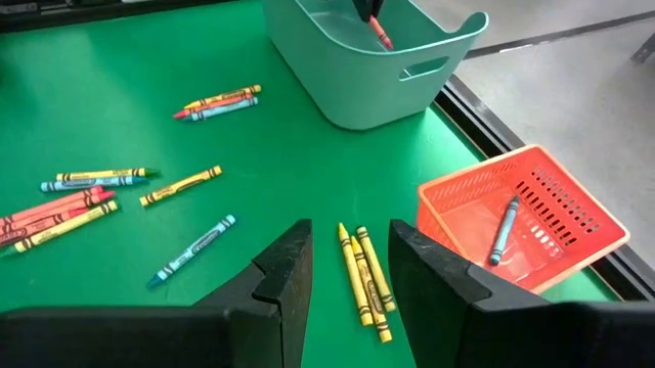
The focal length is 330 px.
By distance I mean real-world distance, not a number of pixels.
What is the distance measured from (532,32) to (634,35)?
82.4 centimetres

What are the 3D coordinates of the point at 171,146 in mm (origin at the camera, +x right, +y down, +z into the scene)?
(-162, -36, 350)

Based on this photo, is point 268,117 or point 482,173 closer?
point 482,173

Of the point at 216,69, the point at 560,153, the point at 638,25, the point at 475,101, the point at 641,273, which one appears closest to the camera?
the point at 641,273

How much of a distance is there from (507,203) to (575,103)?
201.4 centimetres

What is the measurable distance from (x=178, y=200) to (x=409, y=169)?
0.240 meters

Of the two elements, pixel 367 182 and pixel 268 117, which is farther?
pixel 268 117

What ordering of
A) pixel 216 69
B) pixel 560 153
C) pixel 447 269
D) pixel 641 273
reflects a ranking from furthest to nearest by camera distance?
pixel 560 153 → pixel 216 69 → pixel 641 273 → pixel 447 269

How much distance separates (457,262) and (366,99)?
280 mm

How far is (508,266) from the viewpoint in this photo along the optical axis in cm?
30.6

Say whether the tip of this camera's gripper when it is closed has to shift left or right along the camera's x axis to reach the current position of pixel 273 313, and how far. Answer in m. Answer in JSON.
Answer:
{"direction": "left", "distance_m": 0.019}

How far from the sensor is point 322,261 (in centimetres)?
29.5

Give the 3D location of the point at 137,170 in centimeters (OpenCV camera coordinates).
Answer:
(-18.2, -1.0, 32.1)

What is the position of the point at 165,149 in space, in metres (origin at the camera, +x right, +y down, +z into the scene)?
(-0.167, -0.033, 0.347)

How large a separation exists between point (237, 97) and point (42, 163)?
0.205m

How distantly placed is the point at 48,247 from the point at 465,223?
37.5 centimetres

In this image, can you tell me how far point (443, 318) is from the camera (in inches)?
2.76

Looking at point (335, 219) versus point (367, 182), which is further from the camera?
point (367, 182)

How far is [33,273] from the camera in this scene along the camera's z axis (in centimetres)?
26.3

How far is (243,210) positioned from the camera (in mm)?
316

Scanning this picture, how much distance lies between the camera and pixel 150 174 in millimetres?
325

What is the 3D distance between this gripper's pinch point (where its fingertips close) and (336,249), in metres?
0.198

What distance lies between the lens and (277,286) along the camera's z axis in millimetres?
64

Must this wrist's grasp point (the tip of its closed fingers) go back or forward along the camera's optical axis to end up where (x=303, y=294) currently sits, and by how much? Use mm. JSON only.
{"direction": "back", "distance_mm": 29}

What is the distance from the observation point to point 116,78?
15.75 inches

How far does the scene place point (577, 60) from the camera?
214.4 centimetres

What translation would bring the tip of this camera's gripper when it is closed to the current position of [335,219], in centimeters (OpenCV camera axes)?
(-0.1, 1.8, 21.2)
